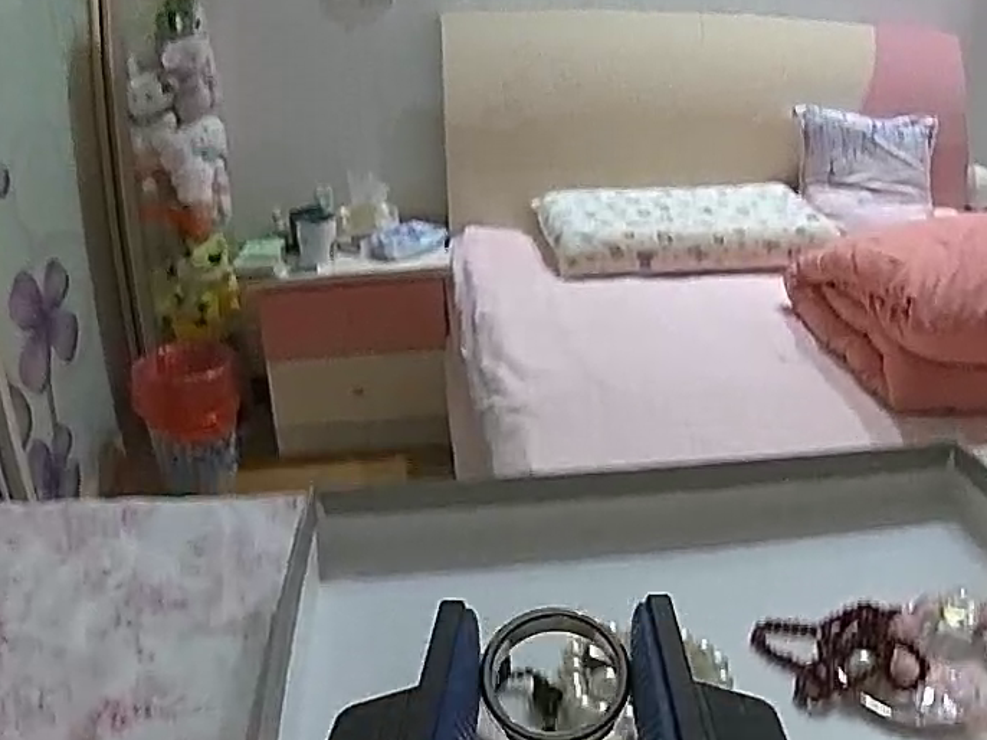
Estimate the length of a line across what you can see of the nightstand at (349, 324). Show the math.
True size ≈ 46.2 cm
Edges: (346, 255), (357, 449)
Apparent size = √((357 − 346)² + (449 − 255)²) = 194 px
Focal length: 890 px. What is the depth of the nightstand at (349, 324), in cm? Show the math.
Distance = focal length × true size / apparent size = 890 × 46.2 / 194 = 211.9 cm
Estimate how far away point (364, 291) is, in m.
1.950
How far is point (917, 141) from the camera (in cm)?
220.0
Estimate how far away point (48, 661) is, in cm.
31.6
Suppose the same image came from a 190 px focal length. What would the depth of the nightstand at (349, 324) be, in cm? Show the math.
Distance = focal length × true size / apparent size = 190 × 46.2 / 194 = 45.2 cm
